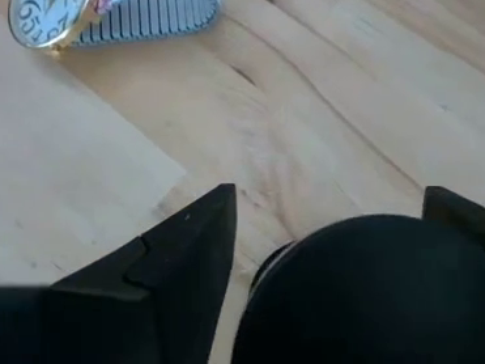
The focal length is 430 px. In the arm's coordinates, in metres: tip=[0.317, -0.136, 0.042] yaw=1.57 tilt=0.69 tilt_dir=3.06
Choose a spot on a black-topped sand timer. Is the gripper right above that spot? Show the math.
Black-topped sand timer: pixel (381, 284)
Spot straight below the gripper: (308, 225)
Offset right in the image ≈ 0.000 m
Offset up in the image ≈ -0.019 m
Image right, in the arm's axes = (cos(yaw), sin(yaw)) = (cos(1.57), sin(1.57)) = (0.001, 1.000)
Image up, in the arm's axes = (-sin(yaw), cos(yaw)) = (-1.000, 0.001)
Move = offset right × image right + offset up × image up = 0.000 × (0.001, 1.000) + (-0.019) × (-1.000, 0.001) = (0.019, 0.000) m
Goal = tip + move = (0.317, -0.136) + (0.019, 0.000) = (0.336, -0.136) m
Distance to move = √(0.019² + 0.000²) = 0.019 m
Lined up (within 0.02 m)? 0.019 < 0.02, so yes
